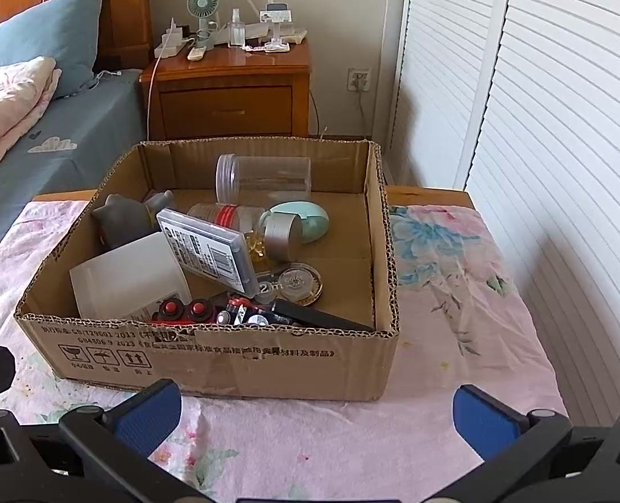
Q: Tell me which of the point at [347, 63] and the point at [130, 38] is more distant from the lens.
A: point at [347, 63]
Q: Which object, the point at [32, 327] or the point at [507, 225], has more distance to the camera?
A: point at [507, 225]
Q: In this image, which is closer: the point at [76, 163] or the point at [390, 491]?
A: point at [390, 491]
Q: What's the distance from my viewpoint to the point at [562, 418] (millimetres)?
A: 77
